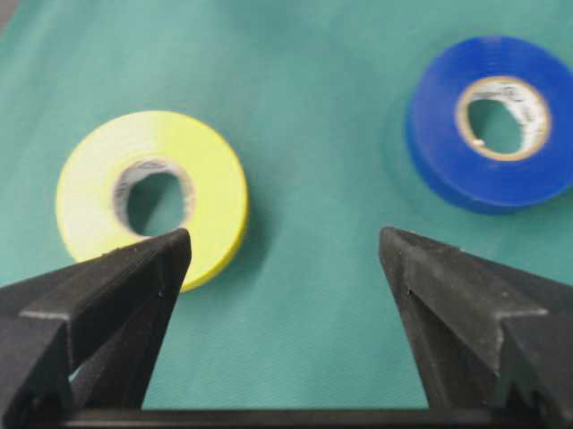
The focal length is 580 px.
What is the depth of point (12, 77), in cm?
26.7
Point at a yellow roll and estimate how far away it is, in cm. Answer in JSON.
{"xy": [216, 188], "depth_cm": 22.6}
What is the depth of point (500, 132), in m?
0.247
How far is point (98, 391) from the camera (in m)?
0.118
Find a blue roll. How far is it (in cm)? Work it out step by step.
Position in the image: (439, 152)
Edges: (489, 37), (489, 213)
Span in the image = 213 − 37 = 176 px
True span ≈ 7.3 cm
Depth = focal length × true span / span in the image = 580 × 7.3 / 176 = 24.1 cm
